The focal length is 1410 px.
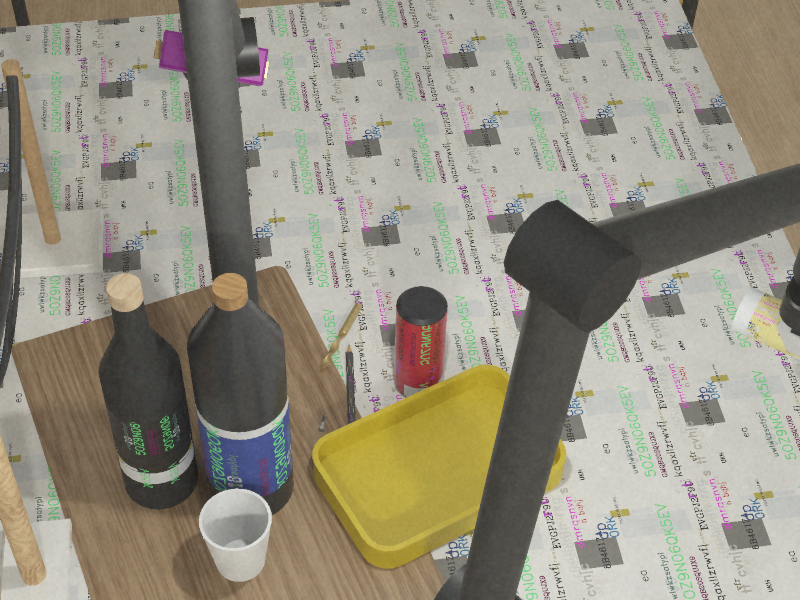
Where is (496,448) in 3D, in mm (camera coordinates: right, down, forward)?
(69, 106, 1003)

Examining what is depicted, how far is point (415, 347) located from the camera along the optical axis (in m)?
1.456

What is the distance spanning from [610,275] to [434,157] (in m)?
0.943

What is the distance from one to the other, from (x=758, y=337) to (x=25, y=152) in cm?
80.2

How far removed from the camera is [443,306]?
144.0 cm

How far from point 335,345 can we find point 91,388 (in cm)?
27.0

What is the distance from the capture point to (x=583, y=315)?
85.8 cm

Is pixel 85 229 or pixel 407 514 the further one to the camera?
pixel 85 229

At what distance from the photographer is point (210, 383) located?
1.258 meters

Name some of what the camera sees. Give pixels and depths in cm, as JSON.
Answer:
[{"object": "bottle", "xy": [146, 403], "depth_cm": 129.6}]

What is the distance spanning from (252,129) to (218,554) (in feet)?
2.163

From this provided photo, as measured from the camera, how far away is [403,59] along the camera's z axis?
6.232ft

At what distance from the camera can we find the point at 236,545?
1400mm

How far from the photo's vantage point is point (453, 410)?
1.515m

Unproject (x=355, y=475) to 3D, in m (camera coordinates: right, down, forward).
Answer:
(-0.046, 0.182, 1.458)

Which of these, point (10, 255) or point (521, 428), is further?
point (10, 255)

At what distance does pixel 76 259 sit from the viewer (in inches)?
64.24

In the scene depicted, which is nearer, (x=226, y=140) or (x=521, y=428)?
(x=521, y=428)
